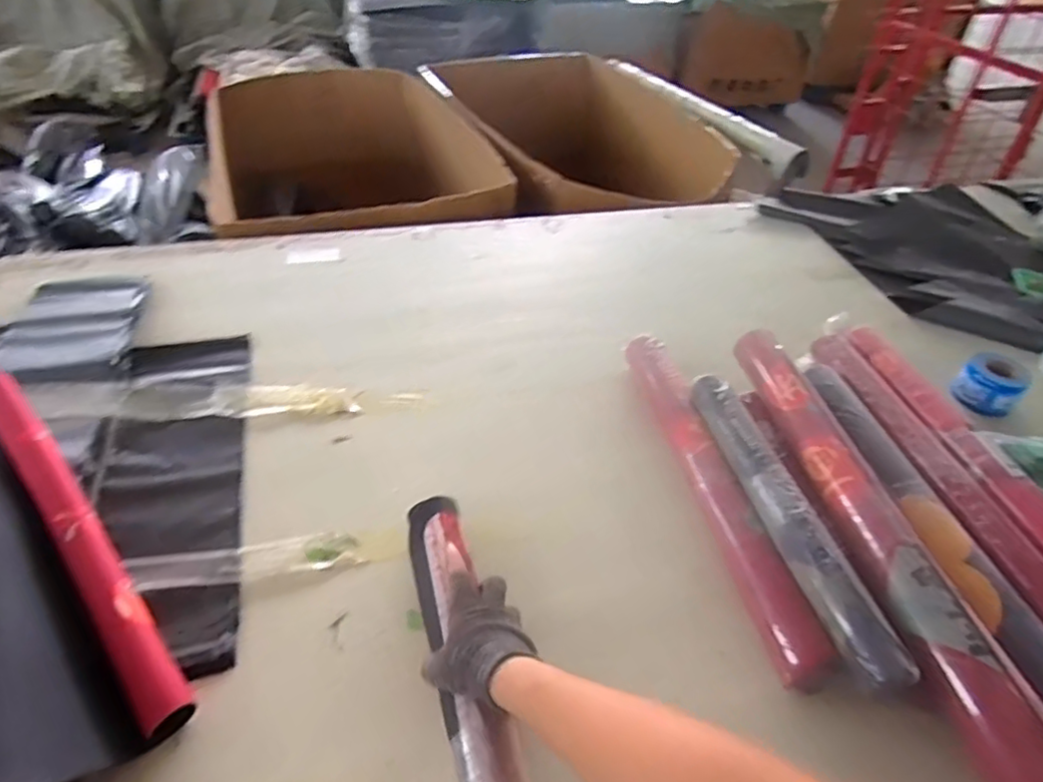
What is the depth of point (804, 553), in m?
0.651
